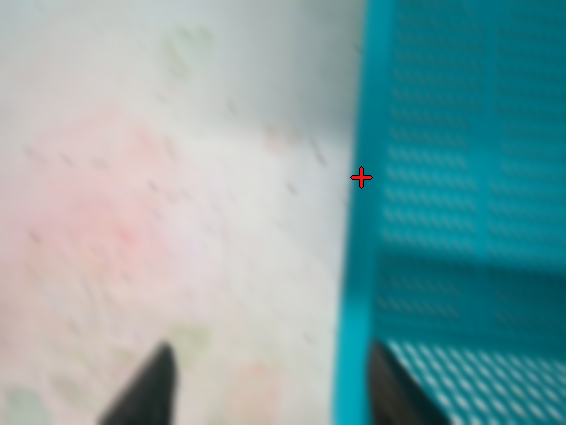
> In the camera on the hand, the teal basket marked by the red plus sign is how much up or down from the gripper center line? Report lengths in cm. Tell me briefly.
Go 2.3 centimetres up.
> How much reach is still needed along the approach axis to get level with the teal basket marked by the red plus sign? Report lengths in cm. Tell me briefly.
6.7 centimetres from the fingertips.
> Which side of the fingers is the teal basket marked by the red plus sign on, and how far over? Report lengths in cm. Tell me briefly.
Looks like 4.6 centimetres to the right.
